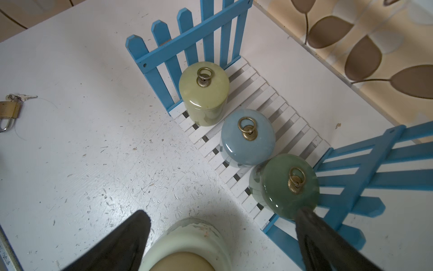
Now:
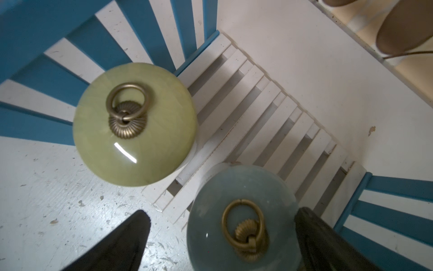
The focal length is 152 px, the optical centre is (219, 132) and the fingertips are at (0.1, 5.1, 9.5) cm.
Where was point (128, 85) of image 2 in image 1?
[205, 68]
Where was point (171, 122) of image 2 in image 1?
[220, 84]
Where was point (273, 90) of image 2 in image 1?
[270, 91]
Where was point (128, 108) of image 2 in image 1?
[204, 76]
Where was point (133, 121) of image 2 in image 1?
[206, 80]
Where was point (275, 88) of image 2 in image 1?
[272, 90]
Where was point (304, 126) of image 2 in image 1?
[289, 114]
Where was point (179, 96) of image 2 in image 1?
[223, 76]
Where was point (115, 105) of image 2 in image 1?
[200, 73]
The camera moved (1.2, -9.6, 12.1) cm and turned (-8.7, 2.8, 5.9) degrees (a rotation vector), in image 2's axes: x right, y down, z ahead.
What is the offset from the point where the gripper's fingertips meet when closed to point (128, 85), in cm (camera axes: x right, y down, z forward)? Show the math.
In image 1: (205, 68)
Lens distortion: small
Without the rotation = (205, 68) rotated by (8.7, -2.8, -5.9) degrees = (188, 41)
Disparity in x = 188 - 128 = 60 px
Pixels from centre = 188 - 219 = -31 px
Depth = (focal length * move right - pixels from centre * move ahead) / disparity = (152 * 1.2 - (-31) * 12.1) / 60 = (182.4 - (-375.1)) / 60 = 557.5 / 60 = 9.3 cm
Right of the camera ≈ -5.6 cm
Down from the camera ≈ -2.7 cm
Offset = (right, down, depth) - fingertips = (-5.6, -2.7, 9.3) - (0.1, 5.1, 9.5) = (-5.7, -7.8, -0.2) cm
Would closing now pinch that exact spot? no
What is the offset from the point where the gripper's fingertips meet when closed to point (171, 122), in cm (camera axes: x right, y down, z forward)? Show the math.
In image 1: (220, 84)
Lens distortion: small, but non-square pixels can throw off triangulation
Depth ≈ 9.8 cm
Right of the camera = (x - centre x) * depth / focal length = (171 - 219) * 9.8 / 152 = -3.1 cm
Down from the camera = (y - centre y) * depth / focal length = (122 - 132) * 9.8 / 152 = -0.6 cm
Offset = (right, down, depth) - fingertips = (-3.1, -0.6, 9.8) - (0.1, 5.1, 9.5) = (-3.2, -5.7, 0.3) cm
Would closing now pinch that exact spot? no
